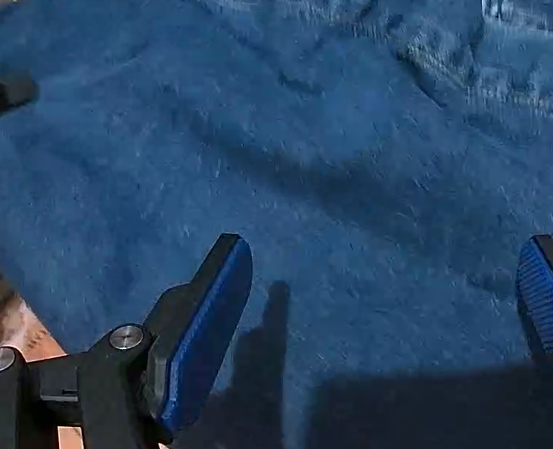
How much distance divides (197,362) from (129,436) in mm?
25

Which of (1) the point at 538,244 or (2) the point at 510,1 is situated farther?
(2) the point at 510,1

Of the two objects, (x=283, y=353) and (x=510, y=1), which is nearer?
(x=283, y=353)

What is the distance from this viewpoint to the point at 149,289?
0.513 feet

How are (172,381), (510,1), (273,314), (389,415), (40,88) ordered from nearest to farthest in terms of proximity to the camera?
(172,381), (389,415), (273,314), (510,1), (40,88)

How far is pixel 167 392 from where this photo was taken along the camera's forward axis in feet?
0.245

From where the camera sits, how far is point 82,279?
6.38 inches

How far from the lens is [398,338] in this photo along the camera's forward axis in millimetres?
134

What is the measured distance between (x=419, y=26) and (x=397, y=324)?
0.117m

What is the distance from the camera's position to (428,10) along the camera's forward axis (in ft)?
0.558

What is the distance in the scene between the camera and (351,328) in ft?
0.455

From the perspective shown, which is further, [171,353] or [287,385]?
[287,385]

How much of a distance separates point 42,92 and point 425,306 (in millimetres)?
198

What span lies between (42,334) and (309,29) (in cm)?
19.0

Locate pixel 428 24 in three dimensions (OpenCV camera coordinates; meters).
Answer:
(0.060, -0.080, 0.169)

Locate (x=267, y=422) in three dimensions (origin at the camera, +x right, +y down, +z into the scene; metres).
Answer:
(-0.005, 0.061, 0.135)

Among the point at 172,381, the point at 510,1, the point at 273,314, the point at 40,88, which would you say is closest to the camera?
the point at 172,381

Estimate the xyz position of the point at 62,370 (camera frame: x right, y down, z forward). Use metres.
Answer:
(-0.042, 0.030, 0.082)

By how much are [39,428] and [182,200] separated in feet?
0.348

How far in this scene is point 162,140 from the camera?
180mm

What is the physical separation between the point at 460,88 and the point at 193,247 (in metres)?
0.115

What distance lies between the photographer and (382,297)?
0.141m

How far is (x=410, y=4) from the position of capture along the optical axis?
0.567ft
